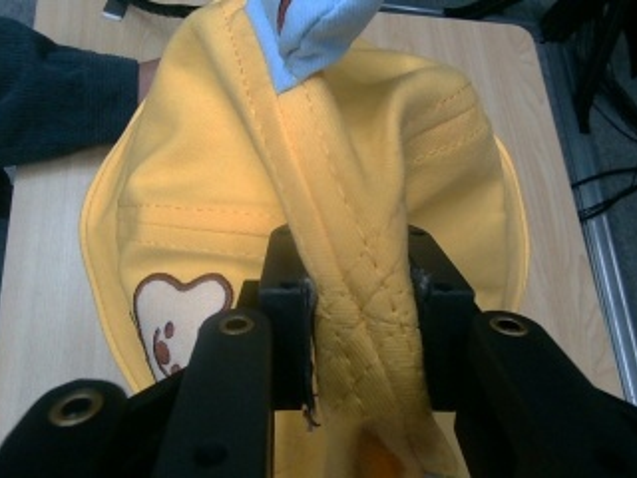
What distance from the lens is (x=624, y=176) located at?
137.3cm

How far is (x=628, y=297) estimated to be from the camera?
49.18 inches

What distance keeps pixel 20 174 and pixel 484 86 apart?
521 millimetres

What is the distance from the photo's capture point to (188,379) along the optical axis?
5.9 centimetres

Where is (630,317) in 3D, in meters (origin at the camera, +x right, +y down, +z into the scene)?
(0.872, 0.220, 1.234)

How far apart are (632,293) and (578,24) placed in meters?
0.858

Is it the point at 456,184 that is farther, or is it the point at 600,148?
the point at 600,148

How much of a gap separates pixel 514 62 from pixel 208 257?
1.894ft

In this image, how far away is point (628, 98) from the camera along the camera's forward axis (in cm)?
142.9

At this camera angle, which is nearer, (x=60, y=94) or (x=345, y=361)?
(x=345, y=361)

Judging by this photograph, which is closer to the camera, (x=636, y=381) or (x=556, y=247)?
(x=556, y=247)

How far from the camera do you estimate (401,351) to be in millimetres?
80

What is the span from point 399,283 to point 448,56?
53.8 cm

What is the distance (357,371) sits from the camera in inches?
3.21

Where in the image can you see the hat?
[351,150]

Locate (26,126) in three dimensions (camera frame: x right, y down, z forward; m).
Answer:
(-0.248, -0.096, 0.357)

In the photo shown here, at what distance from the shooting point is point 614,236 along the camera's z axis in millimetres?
1301

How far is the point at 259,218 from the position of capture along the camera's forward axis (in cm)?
11.7
